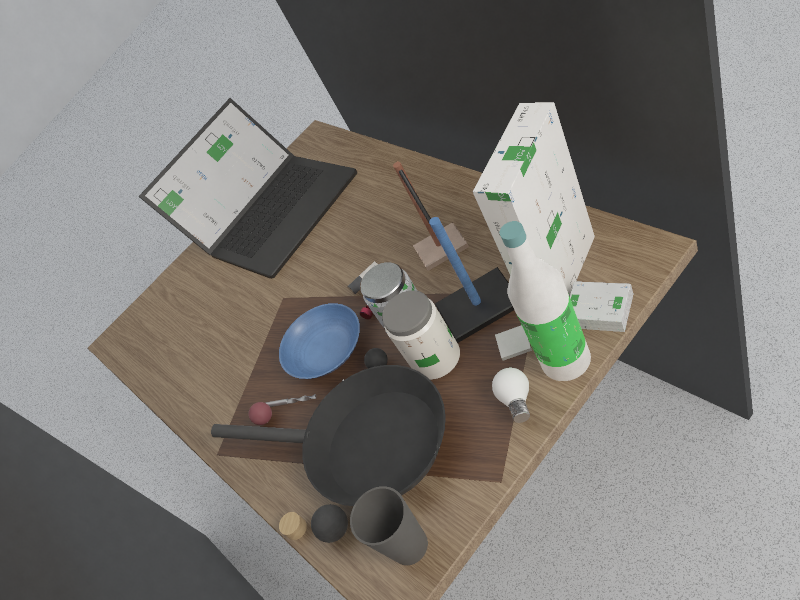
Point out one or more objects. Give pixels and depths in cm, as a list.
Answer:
- bottle (544, 309): 98.9 cm
- box (602, 305): 114.1 cm

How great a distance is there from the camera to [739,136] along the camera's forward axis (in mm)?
2213

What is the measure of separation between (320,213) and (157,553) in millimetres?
747

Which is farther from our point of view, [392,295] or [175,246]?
[175,246]

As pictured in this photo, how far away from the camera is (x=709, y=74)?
1008mm

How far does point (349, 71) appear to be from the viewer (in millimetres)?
1689

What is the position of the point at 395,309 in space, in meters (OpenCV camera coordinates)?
(-0.007, 0.015, 1.149)

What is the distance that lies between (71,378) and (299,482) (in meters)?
1.89

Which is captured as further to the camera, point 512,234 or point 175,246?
point 175,246

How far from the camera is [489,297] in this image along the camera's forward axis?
4.116 feet

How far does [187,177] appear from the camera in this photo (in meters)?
1.64

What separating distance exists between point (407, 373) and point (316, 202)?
0.56 meters

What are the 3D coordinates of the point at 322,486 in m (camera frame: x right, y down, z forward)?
(-0.118, 0.283, 1.134)

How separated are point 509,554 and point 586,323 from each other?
0.80m

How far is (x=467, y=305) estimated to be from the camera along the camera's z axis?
4.143 ft

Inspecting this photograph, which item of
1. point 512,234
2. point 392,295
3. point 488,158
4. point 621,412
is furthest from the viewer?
point 621,412

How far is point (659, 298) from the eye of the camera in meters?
1.17

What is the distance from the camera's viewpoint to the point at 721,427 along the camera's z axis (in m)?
1.71
